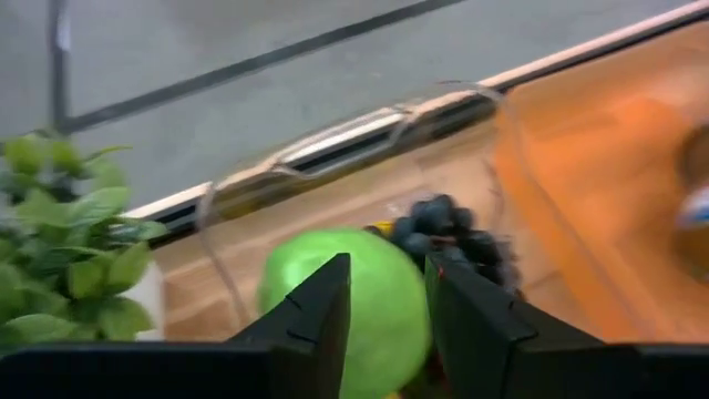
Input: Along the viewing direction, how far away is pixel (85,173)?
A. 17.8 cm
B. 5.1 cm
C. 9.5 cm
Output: A
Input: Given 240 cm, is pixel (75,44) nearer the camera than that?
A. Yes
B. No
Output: A
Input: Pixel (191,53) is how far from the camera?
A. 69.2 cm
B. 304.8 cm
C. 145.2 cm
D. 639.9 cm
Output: C
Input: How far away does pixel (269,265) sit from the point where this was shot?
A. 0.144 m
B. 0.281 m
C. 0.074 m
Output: A
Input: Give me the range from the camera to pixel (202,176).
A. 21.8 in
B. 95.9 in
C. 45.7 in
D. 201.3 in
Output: C
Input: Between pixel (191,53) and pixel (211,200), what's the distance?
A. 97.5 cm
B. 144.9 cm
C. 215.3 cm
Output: B
